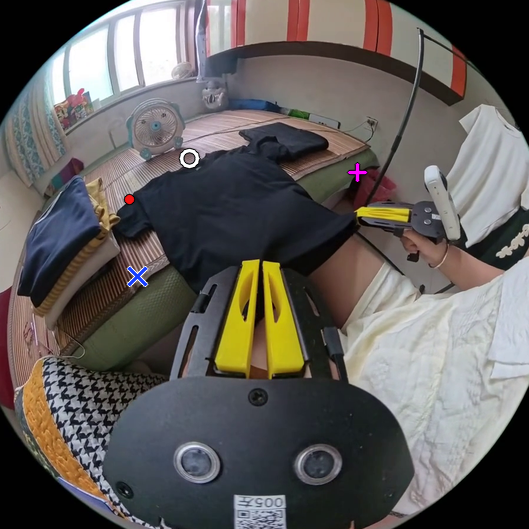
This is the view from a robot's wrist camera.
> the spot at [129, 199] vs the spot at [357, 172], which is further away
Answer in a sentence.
The more distant is the spot at [357, 172].
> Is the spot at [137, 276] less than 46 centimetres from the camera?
Yes
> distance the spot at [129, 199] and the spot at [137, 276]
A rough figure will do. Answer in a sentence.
It's about 35 centimetres.
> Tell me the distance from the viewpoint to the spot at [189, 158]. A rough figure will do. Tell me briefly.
63 centimetres or so.
